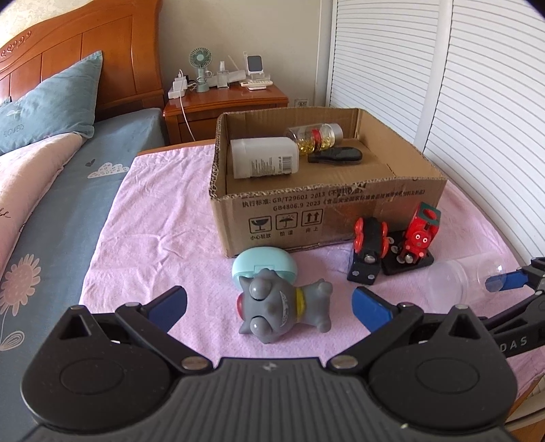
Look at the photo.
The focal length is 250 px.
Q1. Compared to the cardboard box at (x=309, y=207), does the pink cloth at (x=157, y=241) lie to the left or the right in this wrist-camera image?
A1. Left

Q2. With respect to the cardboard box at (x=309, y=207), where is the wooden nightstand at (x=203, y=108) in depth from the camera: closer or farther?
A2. Farther

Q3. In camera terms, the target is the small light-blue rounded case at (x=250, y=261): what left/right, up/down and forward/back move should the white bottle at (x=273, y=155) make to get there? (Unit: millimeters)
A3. Left 22mm, then down 119mm, then back 73mm

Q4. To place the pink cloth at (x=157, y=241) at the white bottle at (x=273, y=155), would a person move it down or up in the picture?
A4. Up

